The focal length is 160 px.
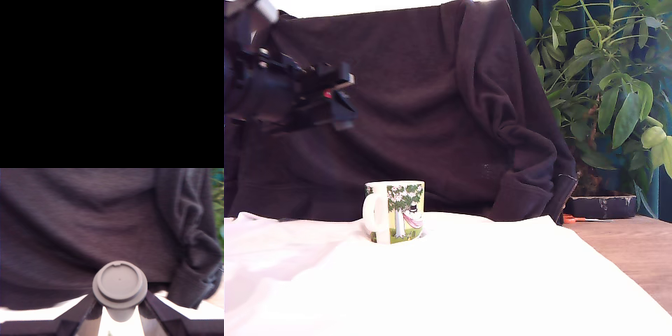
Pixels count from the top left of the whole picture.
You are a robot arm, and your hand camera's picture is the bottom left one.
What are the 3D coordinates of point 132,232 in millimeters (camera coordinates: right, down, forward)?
(45, -43, 364)

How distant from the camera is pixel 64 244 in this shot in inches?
12.37

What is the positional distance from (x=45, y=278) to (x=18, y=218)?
119 mm

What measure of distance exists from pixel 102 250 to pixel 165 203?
0.541ft

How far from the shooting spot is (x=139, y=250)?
1.250ft

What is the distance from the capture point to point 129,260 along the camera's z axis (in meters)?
0.378

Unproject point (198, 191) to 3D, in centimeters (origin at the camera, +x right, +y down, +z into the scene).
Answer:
(18.0, -12.7, 33.5)

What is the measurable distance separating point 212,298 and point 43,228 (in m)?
0.443

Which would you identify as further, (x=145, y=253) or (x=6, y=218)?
(x=145, y=253)

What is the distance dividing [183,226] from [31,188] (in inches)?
12.03

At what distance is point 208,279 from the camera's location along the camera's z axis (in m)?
0.366

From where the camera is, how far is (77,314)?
8.5 centimetres

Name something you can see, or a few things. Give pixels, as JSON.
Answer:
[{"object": "grey coffee capsule", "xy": [119, 287]}]

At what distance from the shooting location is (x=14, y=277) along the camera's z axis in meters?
0.282

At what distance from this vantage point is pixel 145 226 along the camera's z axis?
366mm

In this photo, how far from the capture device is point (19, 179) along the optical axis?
0.841ft
